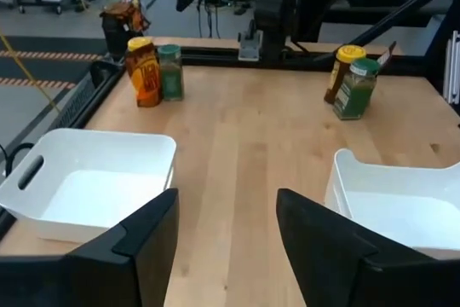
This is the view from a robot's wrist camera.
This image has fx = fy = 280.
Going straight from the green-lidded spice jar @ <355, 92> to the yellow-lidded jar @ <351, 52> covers 7.7 centimetres.
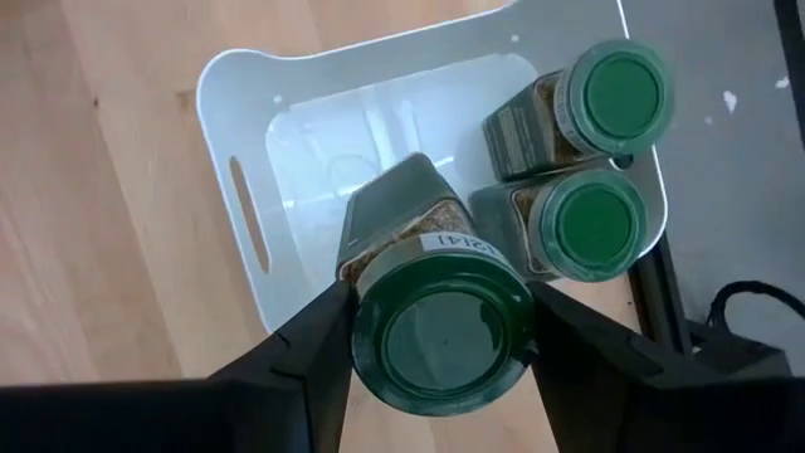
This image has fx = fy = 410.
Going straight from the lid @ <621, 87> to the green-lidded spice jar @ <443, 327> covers 12.6 centimetres.
